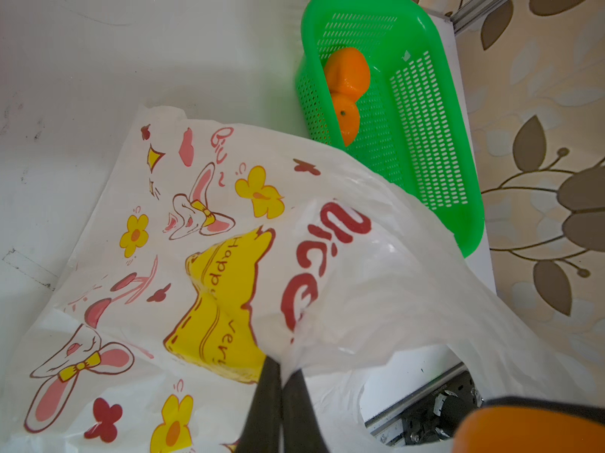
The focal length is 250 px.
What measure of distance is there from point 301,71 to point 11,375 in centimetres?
45.2

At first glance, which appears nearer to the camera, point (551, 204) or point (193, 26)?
point (193, 26)

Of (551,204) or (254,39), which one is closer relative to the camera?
(254,39)

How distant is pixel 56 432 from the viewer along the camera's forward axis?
17.6 centimetres

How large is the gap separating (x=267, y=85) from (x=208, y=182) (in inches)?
10.59

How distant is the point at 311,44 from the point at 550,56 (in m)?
0.563

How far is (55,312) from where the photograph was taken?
0.217 m

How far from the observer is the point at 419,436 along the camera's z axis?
0.450 metres

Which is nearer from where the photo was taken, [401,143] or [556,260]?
[401,143]

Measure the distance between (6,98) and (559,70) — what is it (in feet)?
2.886

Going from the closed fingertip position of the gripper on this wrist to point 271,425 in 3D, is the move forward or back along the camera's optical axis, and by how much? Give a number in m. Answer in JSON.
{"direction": "back", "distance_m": 0.032}

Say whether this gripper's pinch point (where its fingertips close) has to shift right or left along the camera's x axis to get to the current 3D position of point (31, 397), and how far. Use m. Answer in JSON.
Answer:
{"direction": "left", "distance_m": 0.215}

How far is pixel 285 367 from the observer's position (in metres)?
0.084

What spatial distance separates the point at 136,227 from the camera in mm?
211

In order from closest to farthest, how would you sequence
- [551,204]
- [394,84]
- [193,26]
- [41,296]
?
1. [41,296]
2. [193,26]
3. [394,84]
4. [551,204]

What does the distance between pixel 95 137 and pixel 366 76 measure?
1.221 feet

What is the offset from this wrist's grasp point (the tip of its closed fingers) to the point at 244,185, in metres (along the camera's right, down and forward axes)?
(-0.027, -0.073, 0.053)

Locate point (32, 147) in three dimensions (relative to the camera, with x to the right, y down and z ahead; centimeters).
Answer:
(-27.1, -7.4, 23.2)

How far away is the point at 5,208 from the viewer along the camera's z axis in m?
0.219

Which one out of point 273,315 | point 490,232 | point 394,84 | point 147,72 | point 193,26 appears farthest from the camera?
point 490,232

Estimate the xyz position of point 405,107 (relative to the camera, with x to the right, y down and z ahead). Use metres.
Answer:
(0.188, -0.204, 0.481)

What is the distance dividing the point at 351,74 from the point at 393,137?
0.156 m

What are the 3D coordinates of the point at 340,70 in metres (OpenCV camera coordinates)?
(0.054, -0.216, 0.377)

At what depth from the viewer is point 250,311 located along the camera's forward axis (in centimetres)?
10.2

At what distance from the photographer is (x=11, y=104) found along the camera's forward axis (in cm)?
22.6

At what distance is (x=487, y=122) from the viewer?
2.145 ft

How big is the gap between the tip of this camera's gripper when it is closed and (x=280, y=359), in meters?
0.008
